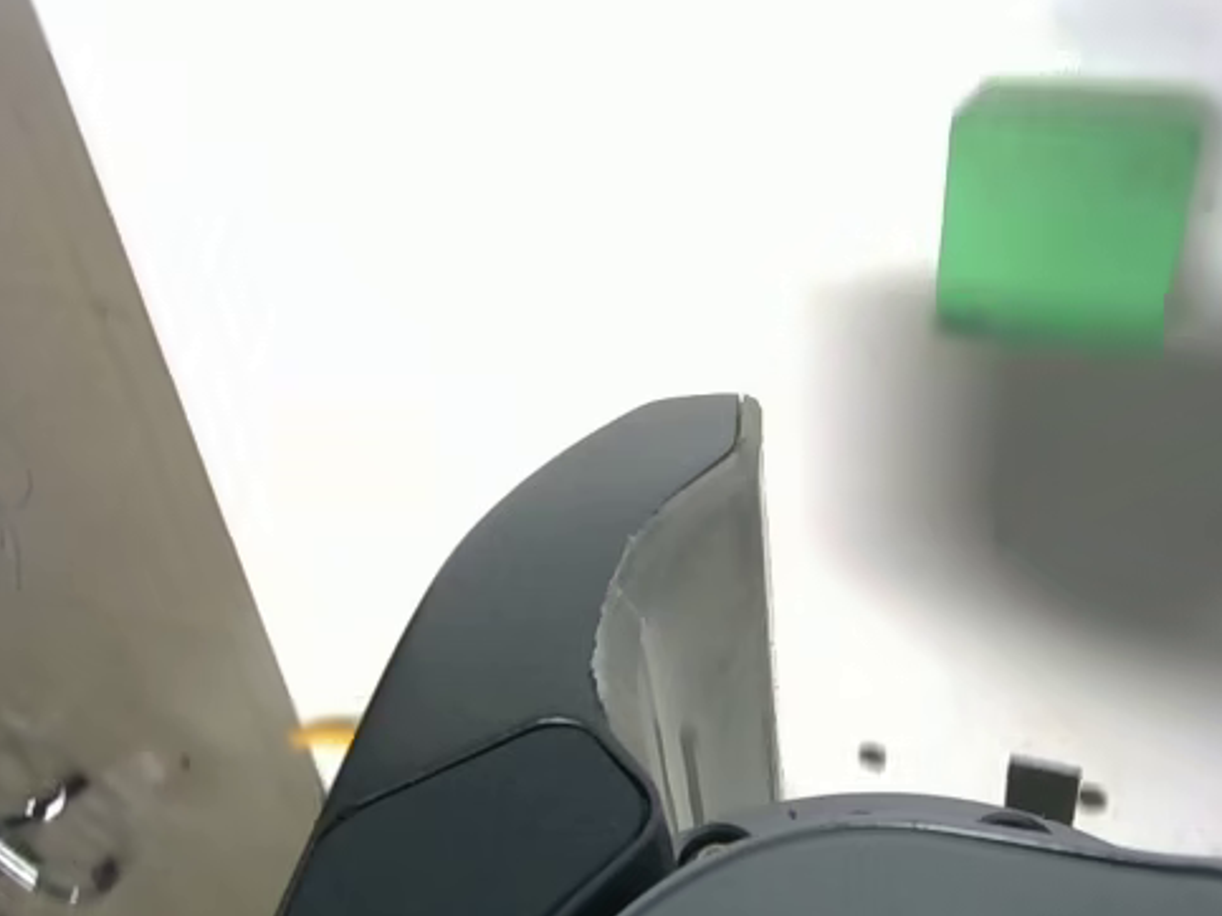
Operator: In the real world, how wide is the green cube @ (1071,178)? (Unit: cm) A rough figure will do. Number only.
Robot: 4
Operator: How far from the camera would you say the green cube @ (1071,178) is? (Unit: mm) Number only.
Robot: 178
